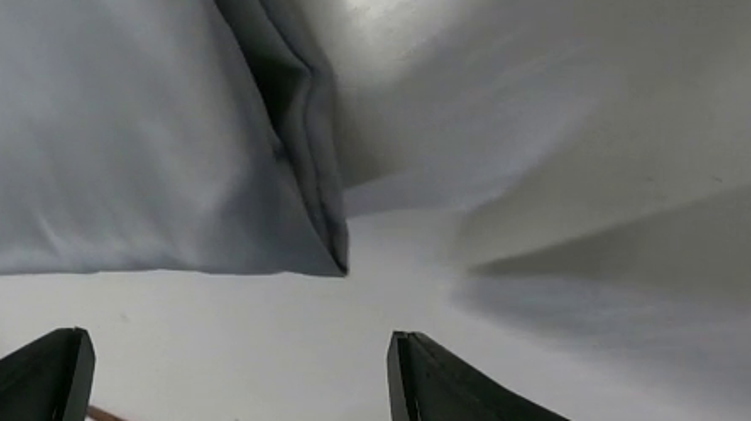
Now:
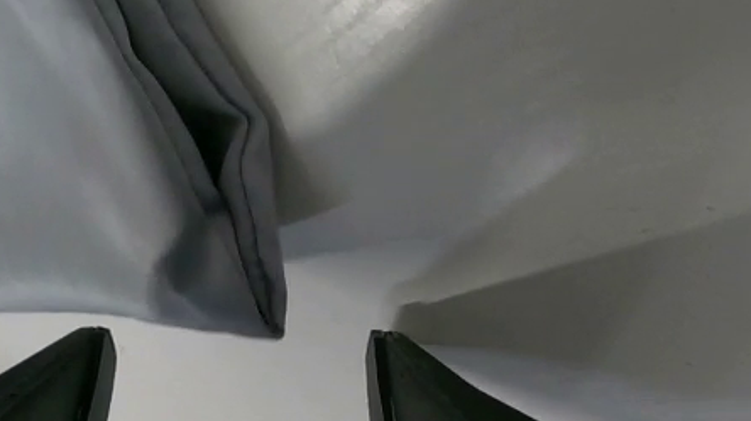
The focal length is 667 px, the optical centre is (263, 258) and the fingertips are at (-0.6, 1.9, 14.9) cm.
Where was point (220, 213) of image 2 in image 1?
[284, 160]
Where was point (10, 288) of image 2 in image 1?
[39, 245]
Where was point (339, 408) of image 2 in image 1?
[353, 369]
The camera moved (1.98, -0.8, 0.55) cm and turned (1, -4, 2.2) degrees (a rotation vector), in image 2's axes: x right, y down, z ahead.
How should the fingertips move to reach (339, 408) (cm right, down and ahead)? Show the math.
In image 1: (353, 369)
Lens distortion: small
With the camera's turn undone = (353, 369) rotated by (-1, 4, -2.2) degrees = (406, 378)
Disparity in x = 406 - 339 = 67 px
Pixels from centre = 406 - 263 = 143 px
Depth = (focal length · move right - pixels from centre · move ahead) / disparity = (667 · 1.98 - 143 · 0.55) / 67 = (1320.66 - 78.65) / 67 = 1242.01 / 67 = 18.5 cm
Right of the camera = (x - centre x) · depth / focal length = (339 - 263) · 18.5 / 667 = 2.1 cm
Down from the camera = (y - centre y) · depth / focal length = (408 - 258) · 18.5 / 667 = 4.2 cm
Offset = (right, down, depth) - fingertips = (2.1, 4.2, 18.5) - (-0.6, 1.9, 14.9) = (2.7, 2.3, 3.6) cm
Between the fingers? no
